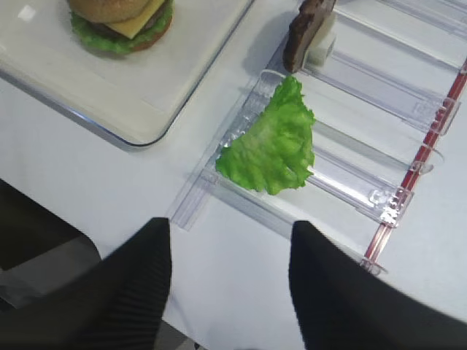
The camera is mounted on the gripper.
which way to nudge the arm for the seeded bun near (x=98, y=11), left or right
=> Pretty sure it's left.
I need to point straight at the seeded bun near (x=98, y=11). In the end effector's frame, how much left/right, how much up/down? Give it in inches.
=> It's 4.9 inches left and 3.0 inches up.
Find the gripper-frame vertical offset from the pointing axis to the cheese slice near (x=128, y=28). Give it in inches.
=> It's 2.5 inches up.
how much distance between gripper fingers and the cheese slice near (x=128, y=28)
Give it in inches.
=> Around 11.4 inches to the cheese slice near (x=128, y=28).
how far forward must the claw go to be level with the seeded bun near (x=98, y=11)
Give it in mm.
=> Roughly 258 millimeters.
